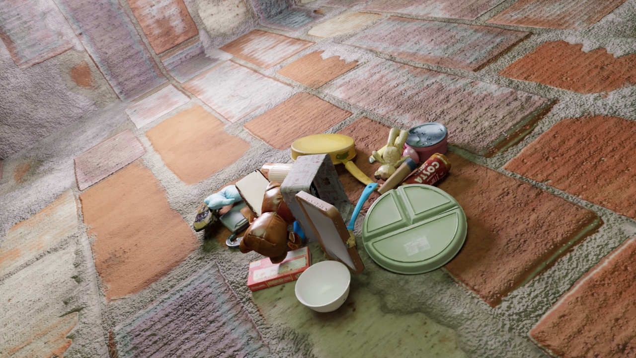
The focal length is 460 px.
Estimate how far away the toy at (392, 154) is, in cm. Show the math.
Endpoints: (408, 132), (374, 174)
Physical span ≈ 14.3 cm
Span in the image = √((408 - 374)² + (174 - 132)²) = 54 px
Distance from the camera = focal length · physical span / span in the image = 460 · 14.3 / 54 = 121.8 cm
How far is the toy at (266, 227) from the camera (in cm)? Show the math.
Endpoints: (277, 183), (244, 253)
Physical span ≈ 18.6 cm
Span in the image = √((277 - 244)² + (253 - 183)²) = 77 px
Distance from the camera = focal length · physical span / span in the image = 460 · 18.6 / 77 = 111.1 cm
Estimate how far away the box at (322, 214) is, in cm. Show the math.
Endpoints: (302, 155), (354, 273)
Physical span ≈ 27.9 cm
Span in the image = √((354 - 302)² + (273 - 155)²) = 129 px
Distance from the camera = focal length · physical span / span in the image = 460 · 27.9 / 129 = 99.5 cm
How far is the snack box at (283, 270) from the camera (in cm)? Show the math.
Endpoints: (247, 278), (310, 260)
Physical span ≈ 15.5 cm
Span in the image = √((310 - 247)² + (278 - 260)²) = 66 px
Distance from the camera = focal length · physical span / span in the image = 460 · 15.5 / 66 = 108.0 cm
